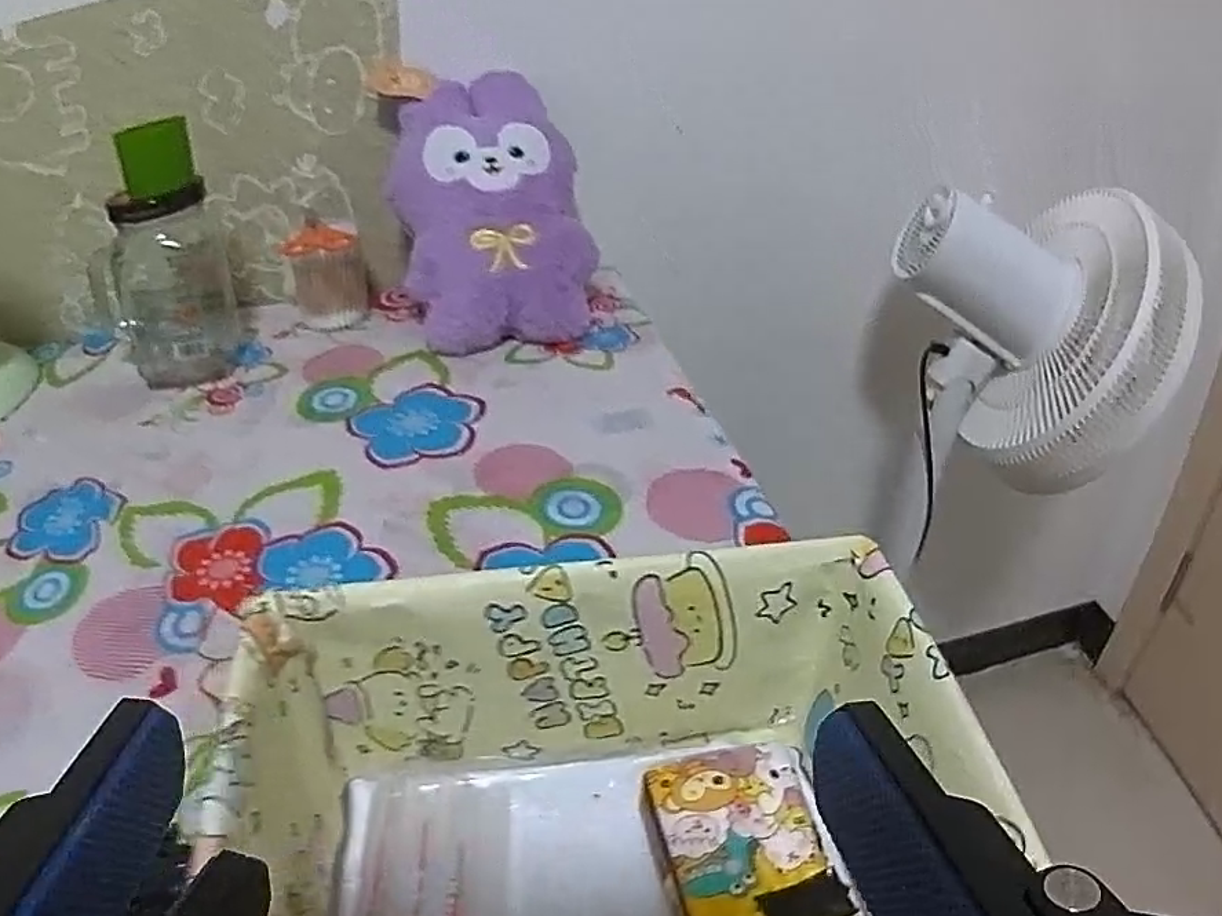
Prompt: Please check if the purple plush's width goes beyond 2.1 inches.
Response: yes

Prompt: What is the Euclidean distance between the white fan located at (1072, 314) and the purple plush located at (506, 258)?
Response: 18.7 inches

